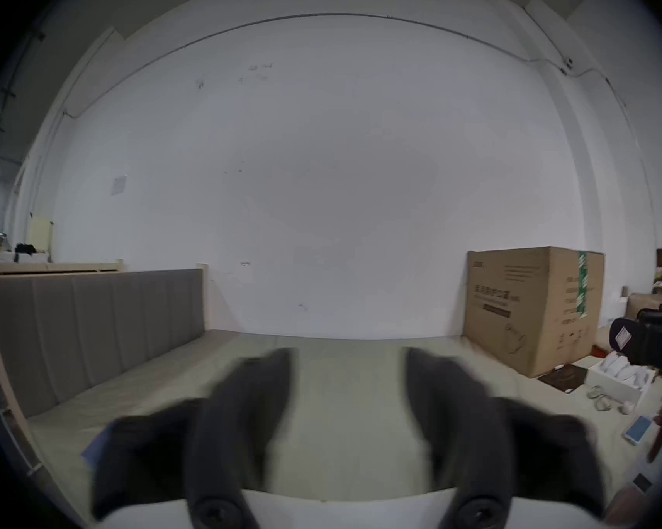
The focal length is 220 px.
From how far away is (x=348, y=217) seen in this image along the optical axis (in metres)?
1.15

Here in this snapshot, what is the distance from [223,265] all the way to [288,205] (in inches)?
20.01

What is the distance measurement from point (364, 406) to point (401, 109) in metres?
1.55

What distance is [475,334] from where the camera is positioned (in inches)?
38.46

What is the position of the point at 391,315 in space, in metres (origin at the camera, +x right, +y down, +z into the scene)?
(0.327, 0.277, 1.140)

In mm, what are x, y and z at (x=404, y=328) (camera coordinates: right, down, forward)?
(405, 356, 1137)

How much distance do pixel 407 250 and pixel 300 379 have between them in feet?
2.73

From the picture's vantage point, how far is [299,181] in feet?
3.80

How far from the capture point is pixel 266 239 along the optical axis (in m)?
1.17

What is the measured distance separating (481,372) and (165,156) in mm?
2246

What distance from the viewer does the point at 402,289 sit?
1.14 meters

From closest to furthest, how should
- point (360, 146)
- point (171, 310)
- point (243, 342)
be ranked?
point (171, 310)
point (243, 342)
point (360, 146)

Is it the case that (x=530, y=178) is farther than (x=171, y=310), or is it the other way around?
(x=530, y=178)

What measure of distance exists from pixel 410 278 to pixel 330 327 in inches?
20.04

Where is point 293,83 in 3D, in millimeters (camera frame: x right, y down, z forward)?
(-280, -1230, 1153)

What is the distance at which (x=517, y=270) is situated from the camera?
68.8 centimetres

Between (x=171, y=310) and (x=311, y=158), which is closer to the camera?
(x=171, y=310)

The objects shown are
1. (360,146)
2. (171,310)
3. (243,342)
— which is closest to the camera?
(171,310)

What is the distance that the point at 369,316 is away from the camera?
1146mm

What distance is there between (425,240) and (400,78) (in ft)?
3.82

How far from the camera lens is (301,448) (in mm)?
371

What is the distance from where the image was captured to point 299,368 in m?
0.78

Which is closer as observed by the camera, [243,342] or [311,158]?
[243,342]
